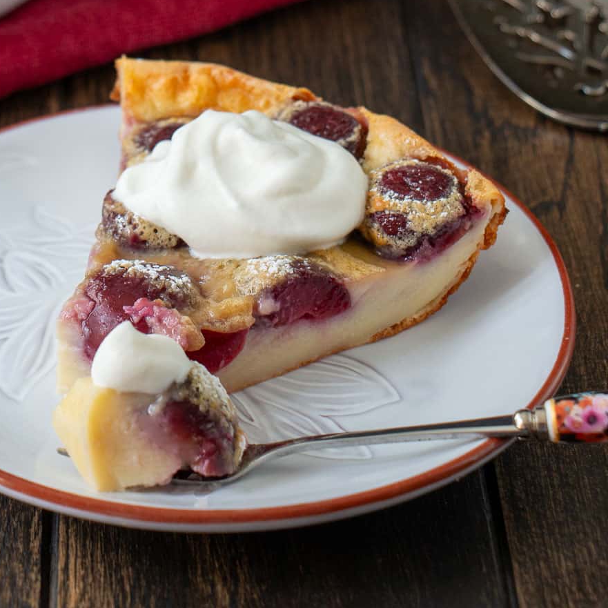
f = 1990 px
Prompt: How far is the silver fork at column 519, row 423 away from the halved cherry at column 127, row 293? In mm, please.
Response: approximately 96 mm

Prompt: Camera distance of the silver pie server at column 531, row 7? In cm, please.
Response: approximately 61.3 cm

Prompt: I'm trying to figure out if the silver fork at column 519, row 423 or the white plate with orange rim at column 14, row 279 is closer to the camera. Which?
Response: the silver fork

